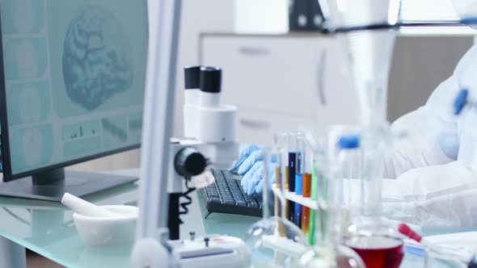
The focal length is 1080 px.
Operator: how far away is the white cabinet at <281, 82> from the camera in this shot
Robot: 4.69 m
Operator: I'd like the distance from the camera to the blue latex glove at <257, 178>.
Robot: 2.19 m
Operator: What's the span of the test tube at <299, 176> along its longest direction?
Robot: 0.16 m
Operator: What's the distance from my viewpoint to the computer keyboard at <231, 196>?
Robot: 2.19 m
